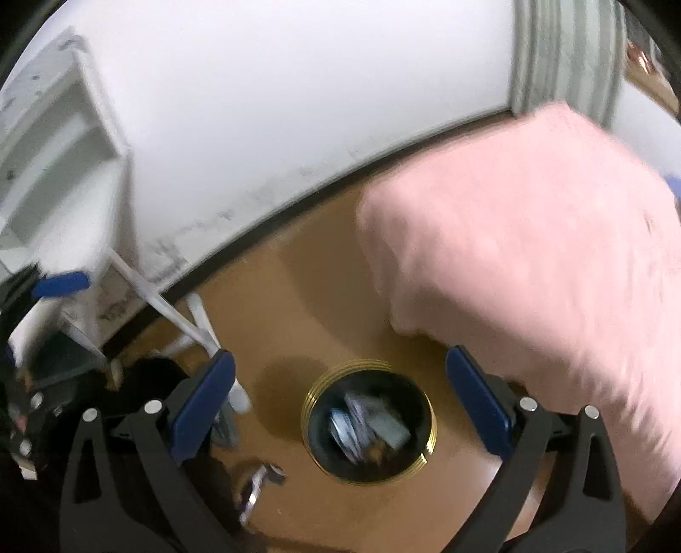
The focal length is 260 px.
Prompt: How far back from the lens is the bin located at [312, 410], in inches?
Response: 18.3

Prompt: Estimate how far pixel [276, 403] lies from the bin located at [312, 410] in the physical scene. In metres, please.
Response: 0.284

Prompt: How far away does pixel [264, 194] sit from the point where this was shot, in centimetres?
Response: 95.2

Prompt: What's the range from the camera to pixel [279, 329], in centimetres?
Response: 83.4

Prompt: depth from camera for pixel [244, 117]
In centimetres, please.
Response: 68.7

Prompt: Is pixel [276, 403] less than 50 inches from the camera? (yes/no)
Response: yes

